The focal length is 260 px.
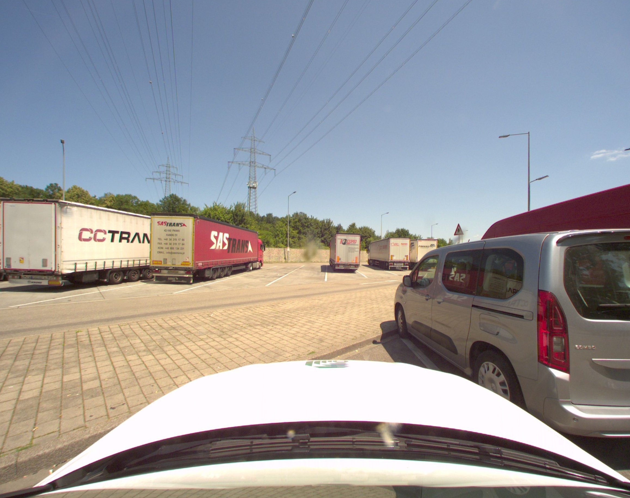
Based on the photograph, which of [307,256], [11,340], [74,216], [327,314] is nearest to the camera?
[11,340]

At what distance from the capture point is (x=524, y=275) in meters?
2.15

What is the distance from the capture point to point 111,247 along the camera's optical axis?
14540 millimetres

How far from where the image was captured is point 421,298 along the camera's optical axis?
4072mm

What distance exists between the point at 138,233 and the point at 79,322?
11.5 metres

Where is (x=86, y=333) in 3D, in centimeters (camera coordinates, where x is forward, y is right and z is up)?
(506, -429, -156)

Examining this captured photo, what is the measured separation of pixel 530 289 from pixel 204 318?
623cm

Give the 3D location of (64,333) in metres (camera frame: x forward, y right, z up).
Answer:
(5.03, -4.65, -1.55)

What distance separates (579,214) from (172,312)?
9179mm

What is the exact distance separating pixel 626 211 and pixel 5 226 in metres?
19.4

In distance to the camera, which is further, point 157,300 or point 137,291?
point 137,291

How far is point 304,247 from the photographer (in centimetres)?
5414

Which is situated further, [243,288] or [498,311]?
[243,288]

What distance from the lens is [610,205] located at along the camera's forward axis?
3.66 metres

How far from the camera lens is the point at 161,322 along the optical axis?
5.78 meters

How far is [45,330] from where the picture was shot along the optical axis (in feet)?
19.1

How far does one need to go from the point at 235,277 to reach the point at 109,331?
49.5ft

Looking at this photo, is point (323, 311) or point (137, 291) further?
point (137, 291)

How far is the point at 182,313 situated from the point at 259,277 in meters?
13.3

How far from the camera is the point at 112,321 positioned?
6.61 m

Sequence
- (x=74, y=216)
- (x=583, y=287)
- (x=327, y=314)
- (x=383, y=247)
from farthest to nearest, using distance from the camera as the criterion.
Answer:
(x=383, y=247) → (x=74, y=216) → (x=327, y=314) → (x=583, y=287)

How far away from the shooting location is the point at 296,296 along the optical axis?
10755mm

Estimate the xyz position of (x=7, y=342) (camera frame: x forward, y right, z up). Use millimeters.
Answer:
(4453, -5042, -1522)
